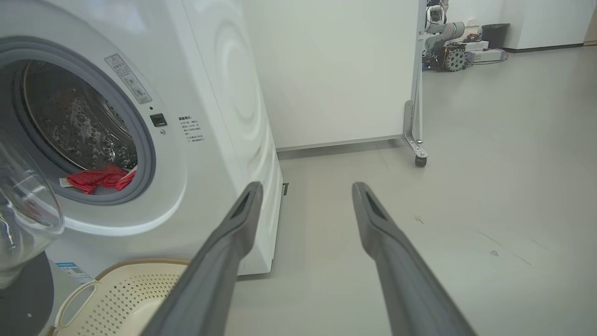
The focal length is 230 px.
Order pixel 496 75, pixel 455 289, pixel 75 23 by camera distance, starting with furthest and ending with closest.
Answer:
1. pixel 496 75
2. pixel 455 289
3. pixel 75 23

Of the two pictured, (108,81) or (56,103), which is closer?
(108,81)

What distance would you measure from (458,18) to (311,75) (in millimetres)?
2291

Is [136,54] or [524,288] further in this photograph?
[524,288]

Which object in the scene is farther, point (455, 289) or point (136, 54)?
point (455, 289)

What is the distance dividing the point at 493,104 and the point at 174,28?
1.658 metres

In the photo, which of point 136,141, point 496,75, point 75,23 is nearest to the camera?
point 75,23

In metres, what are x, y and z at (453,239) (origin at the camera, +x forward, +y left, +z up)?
(0.622, -0.424, -0.147)

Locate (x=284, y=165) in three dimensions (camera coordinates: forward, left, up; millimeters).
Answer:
(1096, 68, 97)

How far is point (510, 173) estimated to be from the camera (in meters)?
0.797

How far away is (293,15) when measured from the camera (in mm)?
752

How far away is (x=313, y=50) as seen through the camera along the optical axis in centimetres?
81.1

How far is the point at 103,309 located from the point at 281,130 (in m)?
0.808

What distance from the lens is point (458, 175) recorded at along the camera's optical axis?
32.84 inches

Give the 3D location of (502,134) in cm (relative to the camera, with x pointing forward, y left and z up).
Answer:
(101.3, -92.4, 23.7)

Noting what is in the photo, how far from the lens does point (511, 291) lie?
1.590ft

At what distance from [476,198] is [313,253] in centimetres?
55.9

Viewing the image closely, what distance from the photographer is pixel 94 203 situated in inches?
19.06

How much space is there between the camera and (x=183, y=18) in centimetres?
31.3

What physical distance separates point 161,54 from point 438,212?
31.15 inches

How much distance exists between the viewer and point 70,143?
0.527m

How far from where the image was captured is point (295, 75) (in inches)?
33.93

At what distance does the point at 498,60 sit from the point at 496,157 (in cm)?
176.8
